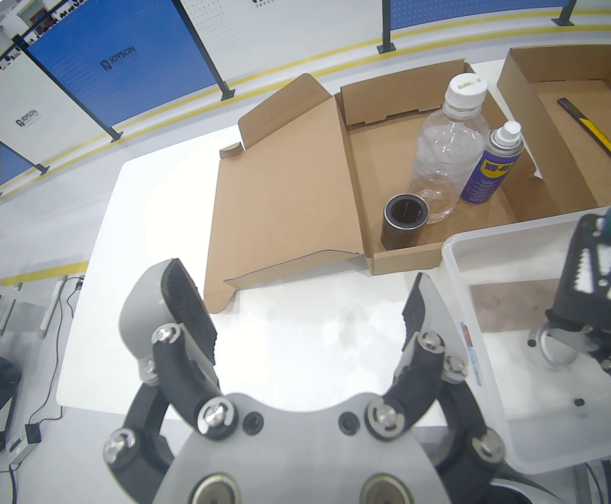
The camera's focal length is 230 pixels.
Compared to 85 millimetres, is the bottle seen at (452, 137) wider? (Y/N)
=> N
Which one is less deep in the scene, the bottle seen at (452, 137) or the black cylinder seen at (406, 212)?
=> the bottle
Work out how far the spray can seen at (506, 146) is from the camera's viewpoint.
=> 23 centimetres
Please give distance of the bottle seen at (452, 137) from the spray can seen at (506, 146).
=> 9 centimetres
